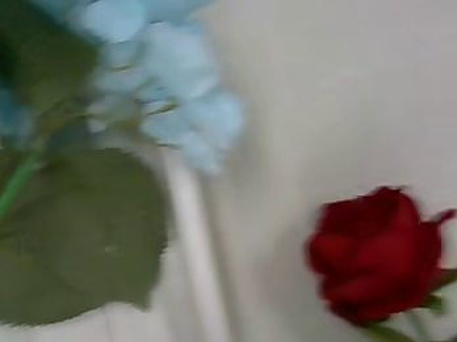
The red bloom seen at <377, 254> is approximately 0.069 m in width.
